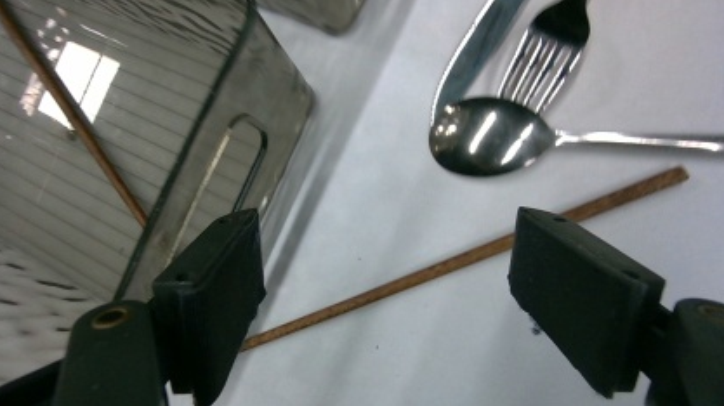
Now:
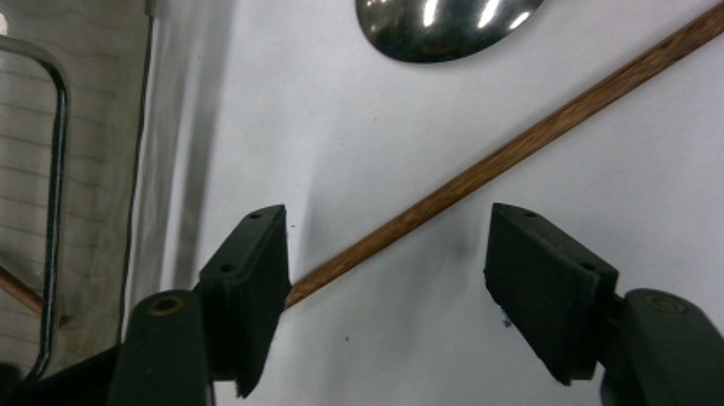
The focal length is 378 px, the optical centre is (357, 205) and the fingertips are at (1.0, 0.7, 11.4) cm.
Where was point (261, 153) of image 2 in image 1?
[350, 208]
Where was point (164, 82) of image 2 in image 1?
[302, 153]
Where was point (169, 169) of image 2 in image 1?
[289, 205]
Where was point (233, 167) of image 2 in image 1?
[330, 212]
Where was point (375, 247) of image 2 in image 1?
[413, 282]
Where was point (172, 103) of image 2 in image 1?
[304, 166]
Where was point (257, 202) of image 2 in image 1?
[339, 238]
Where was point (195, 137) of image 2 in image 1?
[311, 189]
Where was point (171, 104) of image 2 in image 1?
[302, 167]
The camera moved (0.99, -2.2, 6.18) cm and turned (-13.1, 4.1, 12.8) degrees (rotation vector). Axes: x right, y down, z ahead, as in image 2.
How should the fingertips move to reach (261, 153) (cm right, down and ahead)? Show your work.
In image 1: (350, 208)
Lens distortion: small
With the camera's turn undone = (350, 208) rotated by (13.1, -4.1, -12.8) degrees = (313, 125)
Shift in x = 313 - 261 = 52 px
Pixels from centre = 313 - 357 = -44 px
Depth = (focal length * move right - pixels from centre * move ahead) / shift = (378 * 0.99 - (-44) * 6.18) / 52 = (374.22 - (-271.92)) / 52 = 646.14 / 52 = 12.4 cm
Right of the camera = (x - centre x) * depth / focal length = (261 - 357) * 12.4 / 378 = -3.1 cm
Down from the camera = (y - centre y) * depth / focal length = (153 - 205) * 12.4 / 378 = -1.7 cm
From the fingertips = (right, down, depth) - fingertips = (-3.1, -1.7, 12.4) - (1.0, 0.7, 11.4) = (-4.1, -2.4, 1.0) cm
Is that point where the fingertips would close? no
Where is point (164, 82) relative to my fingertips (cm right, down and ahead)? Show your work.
In image 1: (302, 153)
Lens distortion: small
With the camera's turn undone = (302, 153) rotated by (13.1, -4.1, -12.8) degrees = (249, 78)
Shift in x = 249 - 164 = 85 px
Pixels from centre = 249 - 357 = -108 px
Depth = (focal length * move right - pixels from centre * move ahead) / shift = (378 * 0.99 - (-108) * 6.18) / 85 = (374.22 - (-667.44)) / 85 = 1041.66 / 85 = 12.3 cm
Right of the camera = (x - centre x) * depth / focal length = (164 - 357) * 12.3 / 378 = -6.3 cm
Down from the camera = (y - centre y) * depth / focal length = (82 - 205) * 12.3 / 378 = -4.0 cm
From the fingertips = (right, down, depth) - fingertips = (-6.3, -4.0, 12.3) - (1.0, 0.7, 11.4) = (-7.3, -4.7, 0.9) cm
Is that point where the fingertips would close? no
